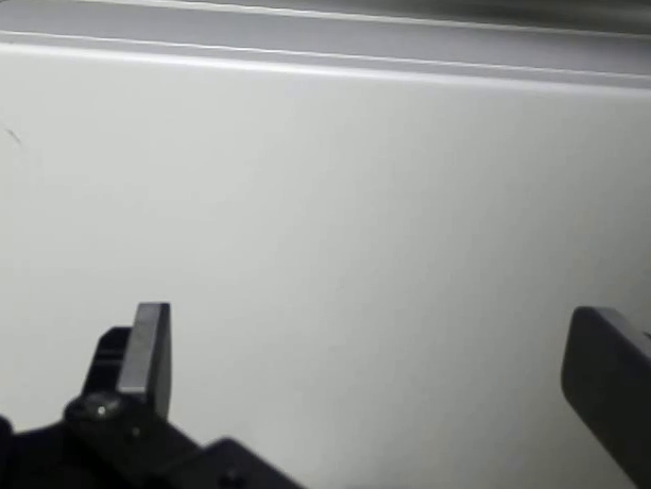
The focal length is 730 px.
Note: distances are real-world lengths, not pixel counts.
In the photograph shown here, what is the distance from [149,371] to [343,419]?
0.324 meters

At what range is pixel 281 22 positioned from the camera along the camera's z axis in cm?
49.2

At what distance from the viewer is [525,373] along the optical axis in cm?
43.1

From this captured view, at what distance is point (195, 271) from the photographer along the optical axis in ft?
1.286

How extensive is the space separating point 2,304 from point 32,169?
8.6cm

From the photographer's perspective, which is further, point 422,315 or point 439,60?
point 422,315

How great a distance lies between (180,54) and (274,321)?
154 mm

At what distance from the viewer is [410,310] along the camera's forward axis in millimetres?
410

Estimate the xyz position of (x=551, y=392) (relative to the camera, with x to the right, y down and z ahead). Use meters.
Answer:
(0.126, 0.085, 0.437)

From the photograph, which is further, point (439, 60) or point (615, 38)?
point (615, 38)

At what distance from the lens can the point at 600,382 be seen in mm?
156

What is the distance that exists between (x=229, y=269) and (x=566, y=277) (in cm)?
17.8

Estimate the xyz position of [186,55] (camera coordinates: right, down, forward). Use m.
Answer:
(-0.068, -0.092, 0.346)

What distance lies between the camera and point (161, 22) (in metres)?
0.442

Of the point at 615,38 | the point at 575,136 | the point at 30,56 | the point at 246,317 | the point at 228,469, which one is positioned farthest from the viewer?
the point at 615,38

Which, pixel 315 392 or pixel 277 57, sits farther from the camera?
pixel 315 392

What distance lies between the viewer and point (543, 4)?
0.810 metres

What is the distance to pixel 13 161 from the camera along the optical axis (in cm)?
35.9

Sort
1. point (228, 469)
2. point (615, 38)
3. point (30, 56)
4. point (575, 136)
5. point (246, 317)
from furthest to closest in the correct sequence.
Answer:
point (615, 38) > point (246, 317) > point (575, 136) > point (30, 56) > point (228, 469)

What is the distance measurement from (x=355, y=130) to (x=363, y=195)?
35 millimetres

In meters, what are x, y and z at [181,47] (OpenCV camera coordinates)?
(-0.073, -0.099, 0.359)

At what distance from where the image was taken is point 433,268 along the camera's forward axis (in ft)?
1.310

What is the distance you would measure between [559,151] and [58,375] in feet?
0.985
